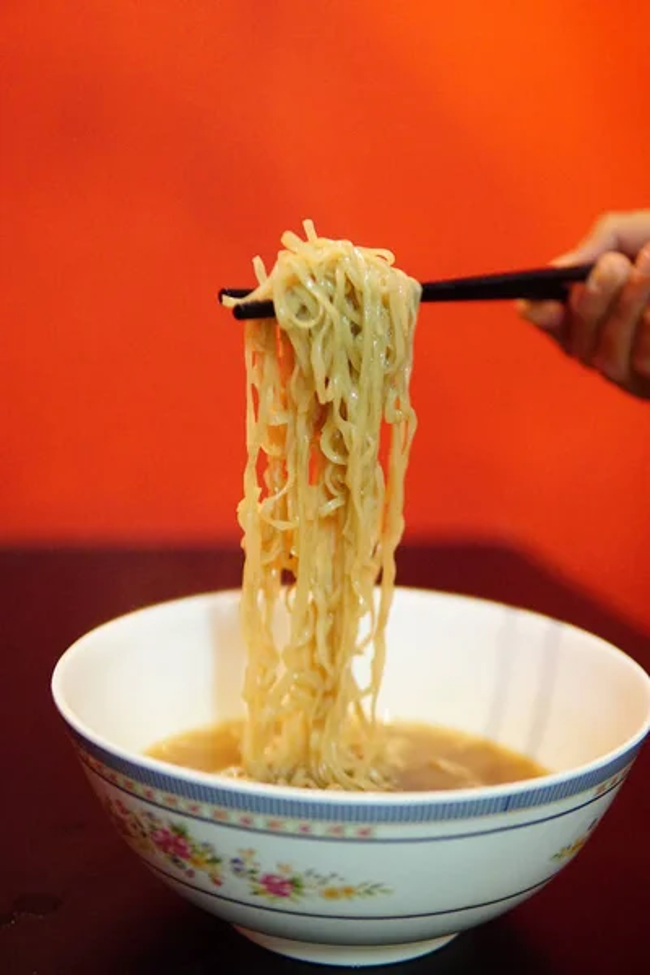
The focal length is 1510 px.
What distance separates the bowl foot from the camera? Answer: 432 mm
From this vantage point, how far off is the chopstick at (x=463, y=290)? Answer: 502 mm
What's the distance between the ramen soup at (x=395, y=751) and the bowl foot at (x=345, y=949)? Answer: 137 mm
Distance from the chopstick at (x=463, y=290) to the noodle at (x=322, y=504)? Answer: 92 mm
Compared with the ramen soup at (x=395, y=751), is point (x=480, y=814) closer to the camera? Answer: Yes
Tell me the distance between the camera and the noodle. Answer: 537 mm
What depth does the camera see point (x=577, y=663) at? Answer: 530 mm
